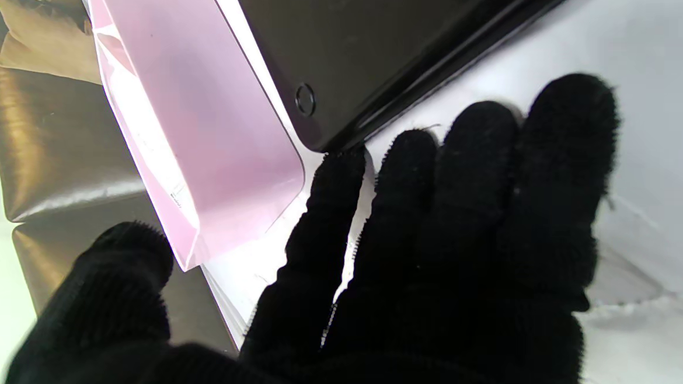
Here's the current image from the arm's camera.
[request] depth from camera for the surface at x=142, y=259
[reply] 9.8 cm.
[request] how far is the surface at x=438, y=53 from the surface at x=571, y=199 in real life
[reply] It comes to 5.2 cm.
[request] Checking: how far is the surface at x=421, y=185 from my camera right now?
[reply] About 11.7 cm.
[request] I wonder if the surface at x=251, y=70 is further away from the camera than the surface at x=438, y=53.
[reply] yep
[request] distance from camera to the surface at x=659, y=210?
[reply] 6.9 cm.
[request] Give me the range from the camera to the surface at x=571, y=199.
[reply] It's roughly 8.4 cm from the lens.
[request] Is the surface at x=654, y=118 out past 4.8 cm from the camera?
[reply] yep
